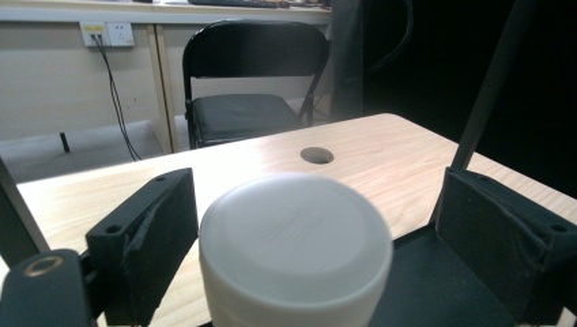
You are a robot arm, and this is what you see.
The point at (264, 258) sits 78 mm from the camera.
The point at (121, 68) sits 1302 mm from the camera.
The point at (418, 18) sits 1421 mm from the camera.
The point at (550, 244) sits 62 mm from the camera.
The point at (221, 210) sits 92 mm from the camera.
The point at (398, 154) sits 537 mm from the camera.
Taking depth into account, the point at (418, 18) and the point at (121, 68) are 1398 mm apart.
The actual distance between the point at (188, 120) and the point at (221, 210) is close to 1121 mm.
